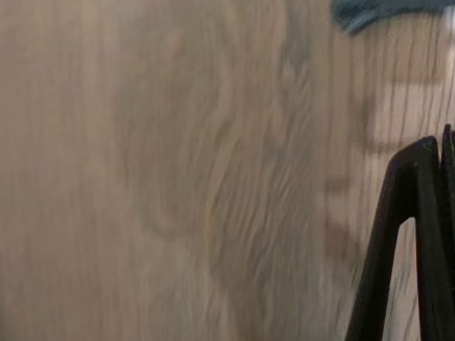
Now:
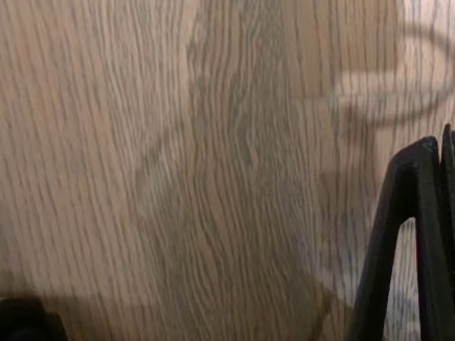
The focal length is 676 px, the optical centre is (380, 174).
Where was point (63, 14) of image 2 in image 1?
[94, 154]
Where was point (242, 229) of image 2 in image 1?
out of view
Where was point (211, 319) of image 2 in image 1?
out of view
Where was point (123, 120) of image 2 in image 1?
[142, 260]
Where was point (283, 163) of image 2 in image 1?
[299, 318]
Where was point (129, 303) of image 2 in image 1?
out of view
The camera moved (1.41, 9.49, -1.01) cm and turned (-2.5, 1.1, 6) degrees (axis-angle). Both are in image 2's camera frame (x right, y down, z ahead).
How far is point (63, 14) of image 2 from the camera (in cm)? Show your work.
Same point in image 1: (94, 154)
Lens distortion: small
Corrected for the turn = (94, 154) rotated by (2.5, -1.1, -6) degrees = (76, 155)
Shift in y = 155 - 14 = 141 px
Pixels from centre = 155 - 174 = -19 px
Depth = (focal length * move down - pixels from centre * move ahead) / shift = (676 * 9.49 - (-19) * (-1.01)) / 141 = (6415.24 - 19.19) / 141 = 6396.05 / 141 = 45.4 cm
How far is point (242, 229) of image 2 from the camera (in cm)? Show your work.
Same point in image 1: out of view, so can't triangulate
Depth by eye ~ 50.8 cm
